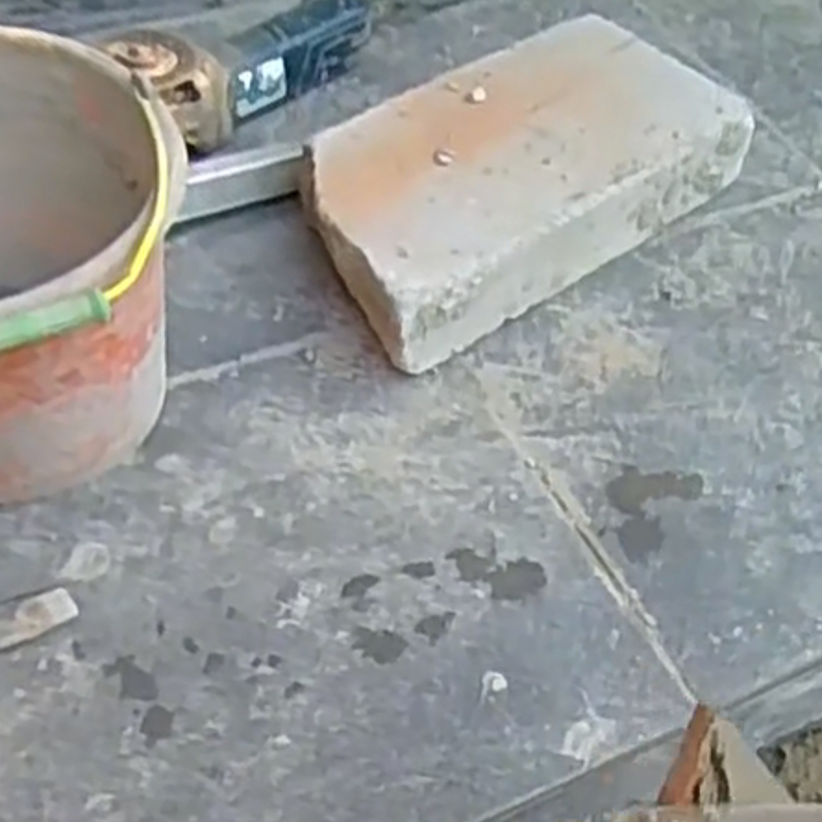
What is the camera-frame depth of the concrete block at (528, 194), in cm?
91.3
